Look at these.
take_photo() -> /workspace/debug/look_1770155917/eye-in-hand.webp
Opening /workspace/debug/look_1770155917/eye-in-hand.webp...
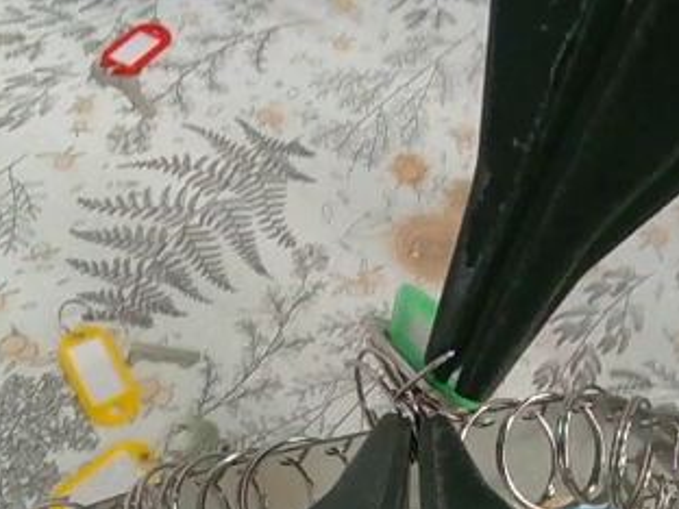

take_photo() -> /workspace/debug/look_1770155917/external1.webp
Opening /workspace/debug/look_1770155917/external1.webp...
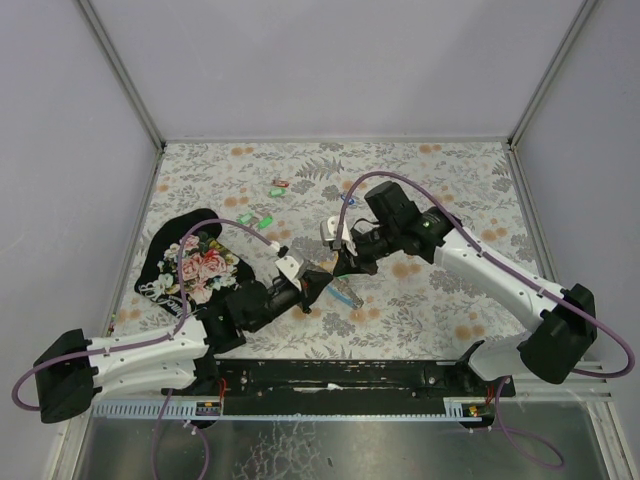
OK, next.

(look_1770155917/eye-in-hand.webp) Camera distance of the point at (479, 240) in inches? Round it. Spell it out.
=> five inches
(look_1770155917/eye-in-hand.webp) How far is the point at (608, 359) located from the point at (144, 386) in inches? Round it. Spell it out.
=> eight inches
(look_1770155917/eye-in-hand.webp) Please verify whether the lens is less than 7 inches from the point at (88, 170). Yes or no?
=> no
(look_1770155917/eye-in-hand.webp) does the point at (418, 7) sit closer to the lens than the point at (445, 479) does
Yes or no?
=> no
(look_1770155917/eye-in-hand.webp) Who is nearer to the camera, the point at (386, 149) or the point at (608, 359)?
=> the point at (608, 359)
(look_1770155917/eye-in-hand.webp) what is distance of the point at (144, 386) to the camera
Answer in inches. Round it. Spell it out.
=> fourteen inches
